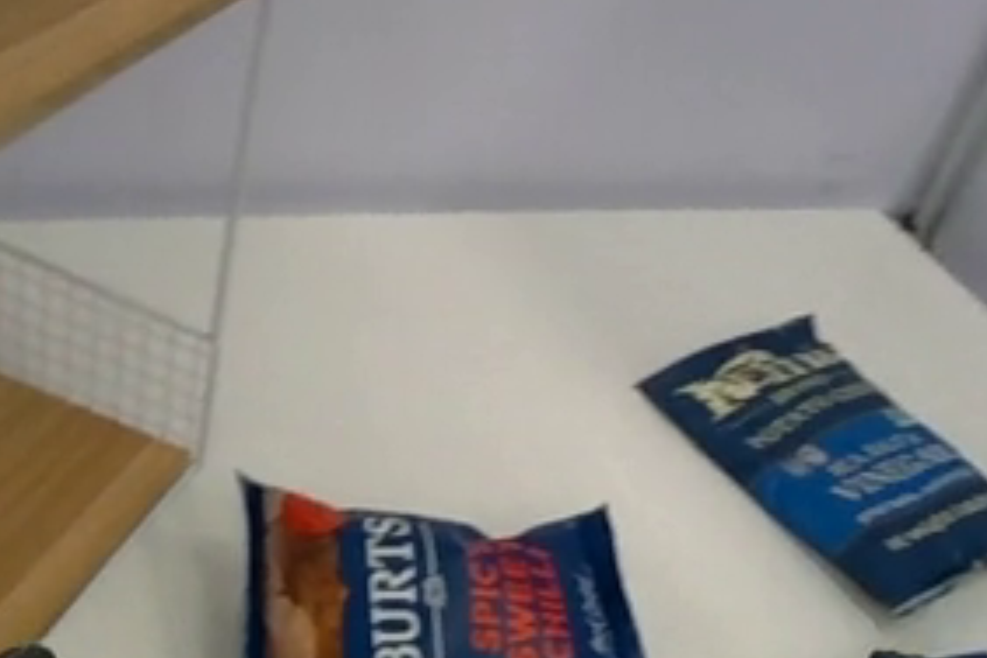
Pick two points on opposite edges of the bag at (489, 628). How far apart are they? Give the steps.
Physical span ≈ 17.3 cm
Endpoints: (245, 624), (633, 631)
Apparent span = √((633 − 245)² + (631 − 624)²) = 388 px
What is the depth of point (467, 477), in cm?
70.9
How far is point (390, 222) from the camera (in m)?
0.884
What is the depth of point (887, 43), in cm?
100.6
